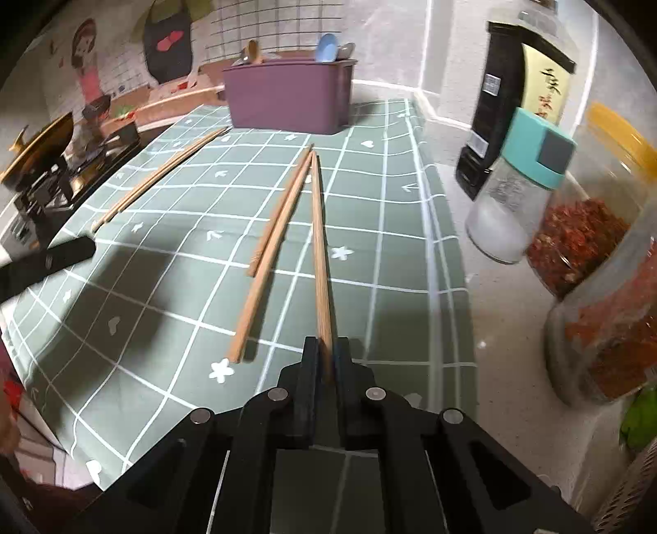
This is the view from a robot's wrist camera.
### Estimate how far from the lens the green checked mat seen at <164, 287> is.
a) 5 centimeters
b) 27 centimeters
c) 15 centimeters
d) 9 centimeters
c

### Is the teal-capped shaker seen at <522, 185> further away from the camera than the point at <307, 417>?
a) Yes
b) No
a

### What's the depth to the point at <292, 169>?
a) 11 centimeters
b) 24 centimeters
b

### is the purple utensil box seen at <289, 96> further away than 38 centimeters from cam
a) No
b) Yes
a

### The green checked mat seen at <164, 287> from the teal-capped shaker seen at <522, 185>, distance?
a) 6 centimeters
b) 12 centimeters
c) 26 centimeters
d) 3 centimeters
c

### which one closer to camera, the point at <341, 123> or the wooden chopstick seen at <319, 242>?
a) the wooden chopstick seen at <319, 242>
b) the point at <341, 123>
a

